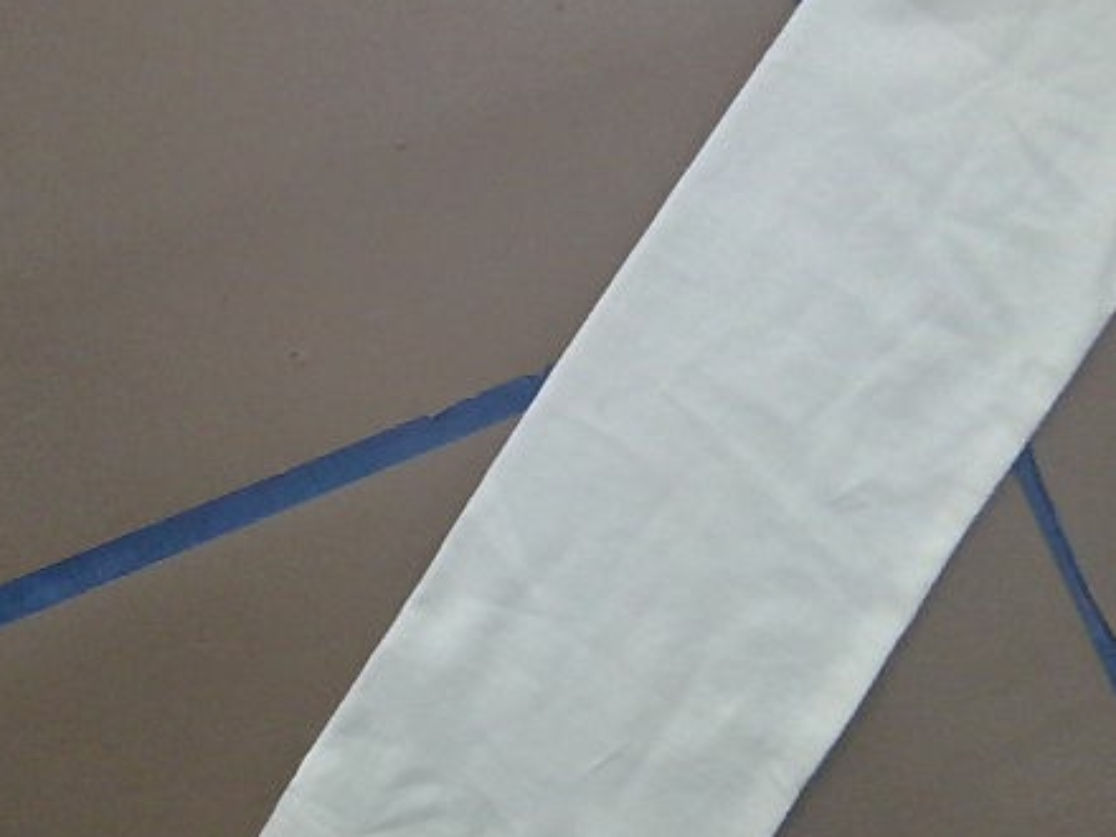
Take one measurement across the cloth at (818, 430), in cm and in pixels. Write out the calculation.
Actual size ~ 12.8 cm
Edges: (615, 282), (959, 533)
Apparent size = sqrt((959 - 615)**2 + (533 - 282)**2) = 426 px
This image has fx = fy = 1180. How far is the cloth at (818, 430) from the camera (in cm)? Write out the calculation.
Distance = focal length * actual size / apparent size = 1180 * 12.8 / 426 = 35.5 cm
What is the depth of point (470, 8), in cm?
34.5
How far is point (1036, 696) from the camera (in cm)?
35.6
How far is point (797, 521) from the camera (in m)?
0.346
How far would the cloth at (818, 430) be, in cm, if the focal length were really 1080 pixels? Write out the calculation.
Distance = focal length * actual size / apparent size = 1080 * 12.8 / 426 = 32.5 cm
